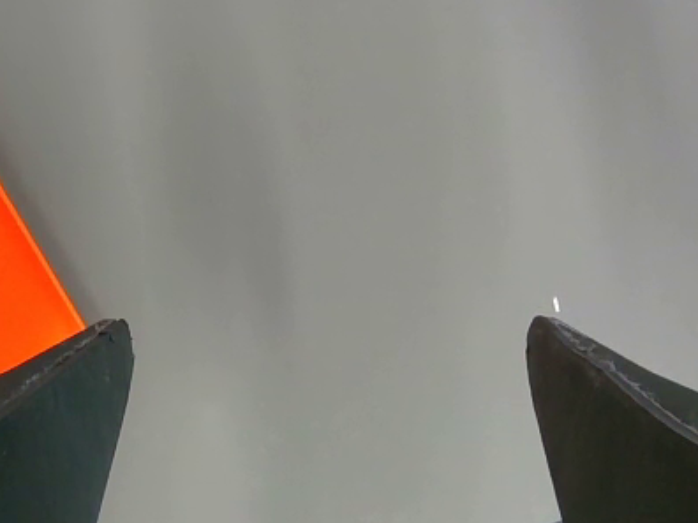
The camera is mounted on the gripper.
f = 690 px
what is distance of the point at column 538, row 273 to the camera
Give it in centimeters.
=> Close to 36.1 cm.
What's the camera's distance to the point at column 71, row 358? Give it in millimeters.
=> Roughly 116 mm from the viewpoint.
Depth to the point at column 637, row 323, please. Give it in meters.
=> Estimated at 0.391 m.
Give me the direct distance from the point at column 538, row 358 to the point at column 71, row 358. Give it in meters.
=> Around 0.091 m, point to point.
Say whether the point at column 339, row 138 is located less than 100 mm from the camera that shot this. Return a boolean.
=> false
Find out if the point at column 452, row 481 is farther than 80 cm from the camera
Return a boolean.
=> false
